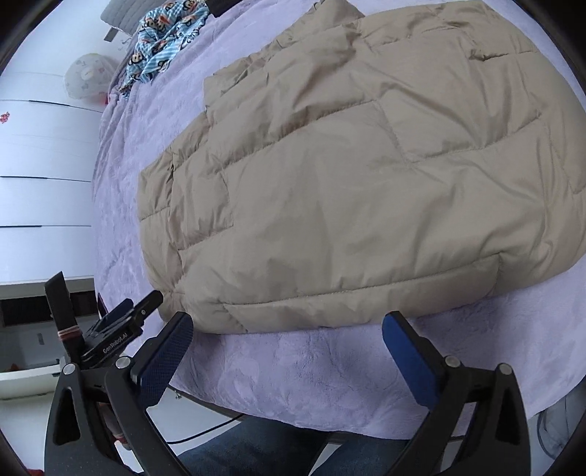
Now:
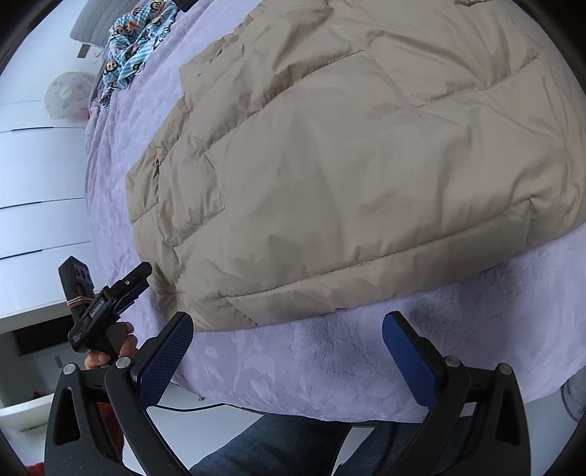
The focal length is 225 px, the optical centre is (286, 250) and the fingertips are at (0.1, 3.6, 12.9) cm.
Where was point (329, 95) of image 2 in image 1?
[337, 141]
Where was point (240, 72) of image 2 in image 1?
[262, 103]
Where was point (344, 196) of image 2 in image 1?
[336, 233]
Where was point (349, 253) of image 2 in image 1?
[335, 282]
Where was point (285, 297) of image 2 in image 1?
[276, 311]
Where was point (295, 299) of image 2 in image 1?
[285, 313]
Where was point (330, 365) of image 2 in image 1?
[308, 375]
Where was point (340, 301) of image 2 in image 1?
[323, 320]
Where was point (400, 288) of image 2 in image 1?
[375, 316]
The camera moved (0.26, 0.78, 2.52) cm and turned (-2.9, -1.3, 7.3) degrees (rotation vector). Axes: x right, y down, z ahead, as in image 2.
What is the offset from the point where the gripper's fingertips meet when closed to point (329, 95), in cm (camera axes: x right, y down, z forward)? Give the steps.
Same point in image 1: (337, 141)
Lens distortion: too large to triangulate
Estimated depth ~ 11.3 cm
Right of the camera ~ 2.6 cm
Down from the camera ~ -9.5 cm
From the fingertips = (right, down, depth) - fingertips = (2.6, -9.5, 11.3) - (0.1, 3.6, 12.9) = (2.5, -13.1, -1.6) cm
Between the fingers? no
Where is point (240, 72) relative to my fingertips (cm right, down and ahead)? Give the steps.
Same point in image 1: (262, 103)
Lens distortion: too large to triangulate
Estimated depth ~ 13.9 cm
Right of the camera ~ -3.8 cm
Down from the camera ~ -14.5 cm
From the fingertips = (right, down, depth) - fingertips = (-3.8, -14.5, 13.9) - (0.1, 3.6, 12.9) = (-3.9, -18.1, 1.0) cm
Between the fingers? no
